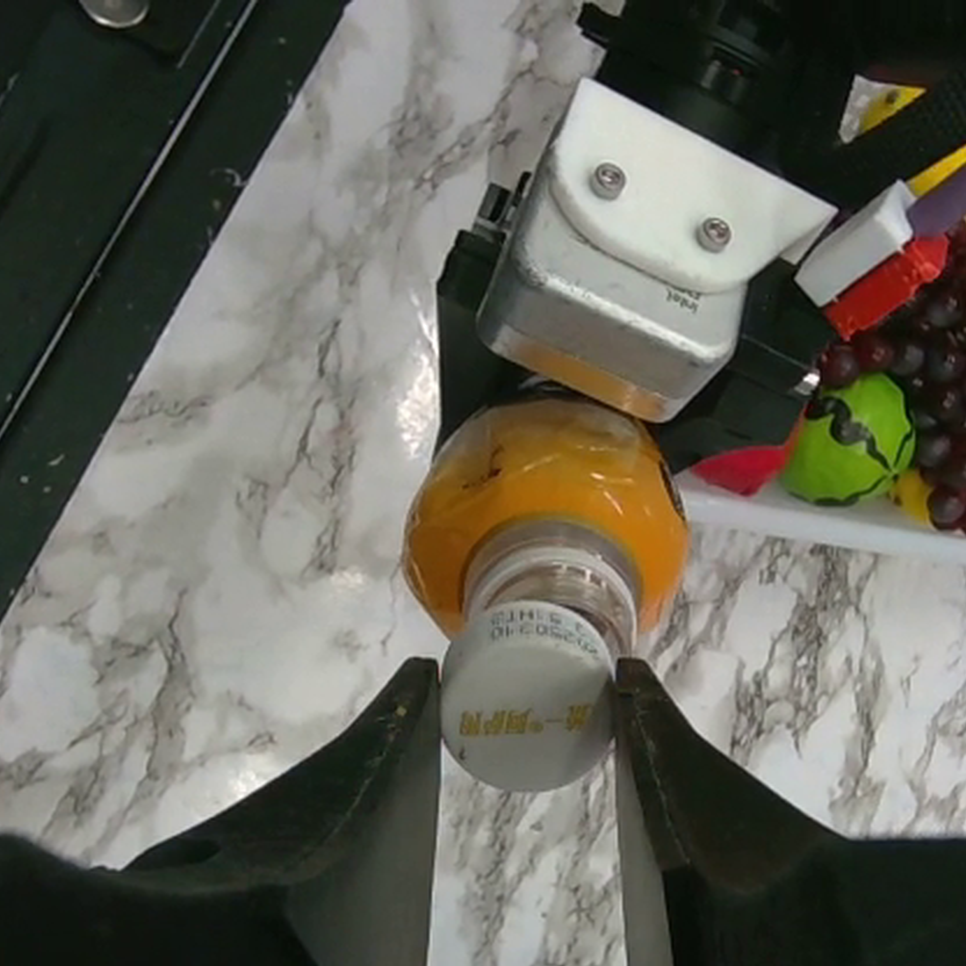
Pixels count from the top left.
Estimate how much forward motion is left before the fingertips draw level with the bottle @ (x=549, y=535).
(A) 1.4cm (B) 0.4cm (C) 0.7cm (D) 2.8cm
D
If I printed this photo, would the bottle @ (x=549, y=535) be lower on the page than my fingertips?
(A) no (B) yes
A
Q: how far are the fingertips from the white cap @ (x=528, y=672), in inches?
0.4in
